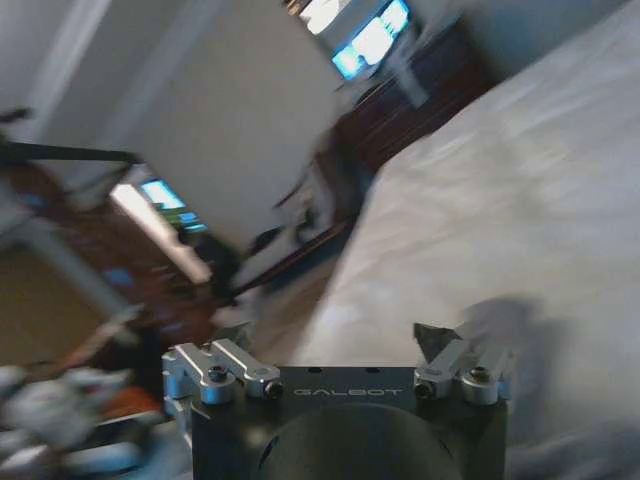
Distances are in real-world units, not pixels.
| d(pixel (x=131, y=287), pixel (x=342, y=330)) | 0.431 meters |
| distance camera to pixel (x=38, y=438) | 2.050 meters |
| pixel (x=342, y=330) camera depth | 0.704 meters |
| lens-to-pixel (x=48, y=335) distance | 4.381 meters |
